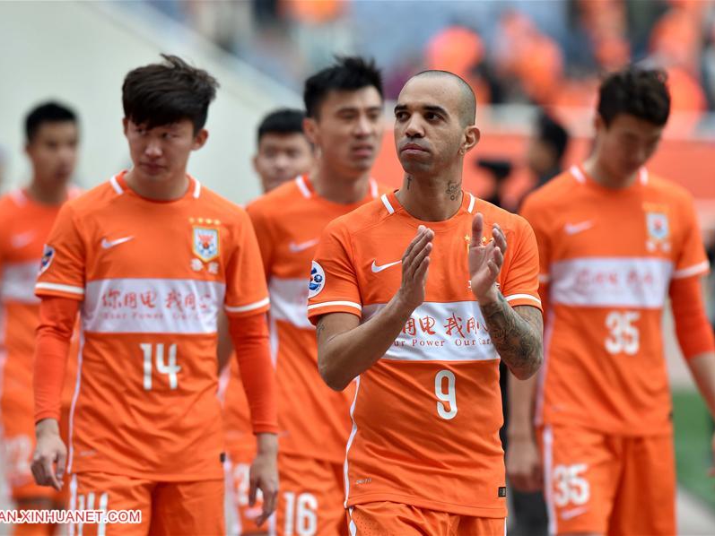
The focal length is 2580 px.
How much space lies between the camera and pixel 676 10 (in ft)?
175

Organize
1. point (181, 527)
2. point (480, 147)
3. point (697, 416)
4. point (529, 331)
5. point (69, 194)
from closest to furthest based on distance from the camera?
1. point (529, 331)
2. point (181, 527)
3. point (69, 194)
4. point (697, 416)
5. point (480, 147)

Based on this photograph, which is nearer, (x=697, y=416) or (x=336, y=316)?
(x=336, y=316)

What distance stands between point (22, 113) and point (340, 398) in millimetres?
30923

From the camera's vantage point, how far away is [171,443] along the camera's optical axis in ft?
35.0

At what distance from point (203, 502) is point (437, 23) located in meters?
41.2

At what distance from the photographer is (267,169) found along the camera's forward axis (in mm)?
15865

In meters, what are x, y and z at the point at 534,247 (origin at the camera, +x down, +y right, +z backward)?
(-0.07, 0.65, -9.48)

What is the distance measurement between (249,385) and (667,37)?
138 feet

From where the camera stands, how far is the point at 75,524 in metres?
10.4

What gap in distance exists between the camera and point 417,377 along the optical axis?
9.15 metres

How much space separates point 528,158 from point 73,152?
4.23 metres

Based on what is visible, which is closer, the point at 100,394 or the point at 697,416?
the point at 100,394

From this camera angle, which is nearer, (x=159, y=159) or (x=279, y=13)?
(x=159, y=159)

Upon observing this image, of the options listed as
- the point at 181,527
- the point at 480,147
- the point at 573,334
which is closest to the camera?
the point at 181,527

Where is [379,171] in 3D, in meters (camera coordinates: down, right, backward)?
(-1.66, 0.37, -44.53)

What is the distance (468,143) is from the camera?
9307 millimetres

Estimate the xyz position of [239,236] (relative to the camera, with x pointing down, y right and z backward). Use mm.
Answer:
(-139, -516, -11247)

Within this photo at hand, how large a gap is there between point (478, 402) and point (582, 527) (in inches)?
123

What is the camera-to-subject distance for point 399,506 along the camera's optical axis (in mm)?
8946

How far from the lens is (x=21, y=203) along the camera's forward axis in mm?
15591

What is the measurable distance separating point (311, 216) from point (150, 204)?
7.16 ft

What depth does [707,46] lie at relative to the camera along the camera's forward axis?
170 feet
